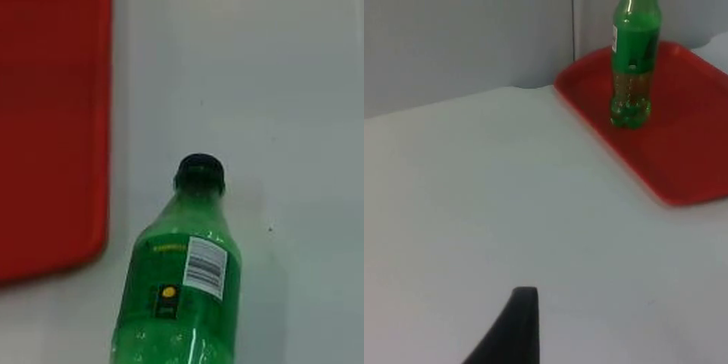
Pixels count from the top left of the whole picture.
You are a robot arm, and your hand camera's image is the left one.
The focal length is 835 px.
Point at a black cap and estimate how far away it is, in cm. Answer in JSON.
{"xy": [201, 173], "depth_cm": 50.4}
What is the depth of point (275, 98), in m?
0.614
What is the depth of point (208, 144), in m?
0.582
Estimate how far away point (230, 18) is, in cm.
67.8
